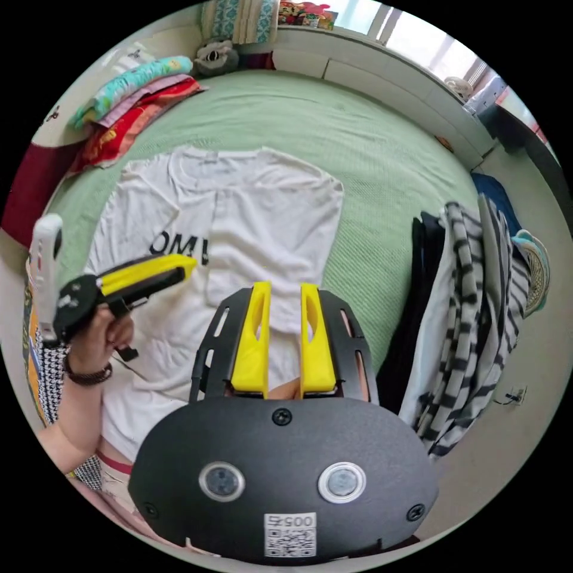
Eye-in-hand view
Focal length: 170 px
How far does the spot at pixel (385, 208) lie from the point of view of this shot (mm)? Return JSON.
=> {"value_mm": 289}
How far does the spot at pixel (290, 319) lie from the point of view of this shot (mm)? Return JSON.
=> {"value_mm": 228}
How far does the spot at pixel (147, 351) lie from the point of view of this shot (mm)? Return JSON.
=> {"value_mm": 202}
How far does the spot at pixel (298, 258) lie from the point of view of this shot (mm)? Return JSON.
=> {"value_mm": 245}
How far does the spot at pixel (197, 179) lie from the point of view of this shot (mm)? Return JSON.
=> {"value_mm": 247}
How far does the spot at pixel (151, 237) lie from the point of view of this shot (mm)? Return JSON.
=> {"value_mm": 221}
